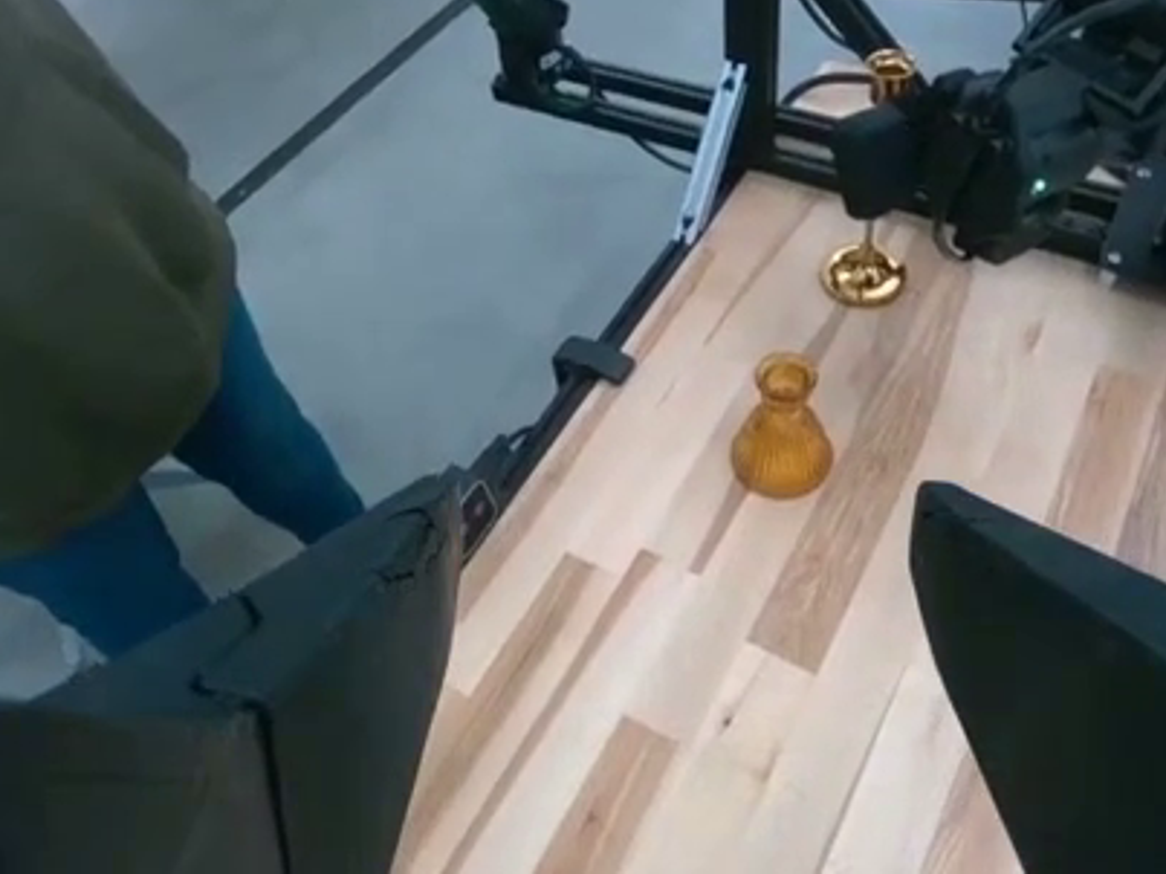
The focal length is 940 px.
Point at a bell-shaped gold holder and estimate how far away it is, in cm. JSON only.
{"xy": [782, 452], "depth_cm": 61.9}
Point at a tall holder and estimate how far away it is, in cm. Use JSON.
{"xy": [866, 276], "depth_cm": 74.2}
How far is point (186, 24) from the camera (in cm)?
263.8
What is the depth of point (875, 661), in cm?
55.5
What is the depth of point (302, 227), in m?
2.05
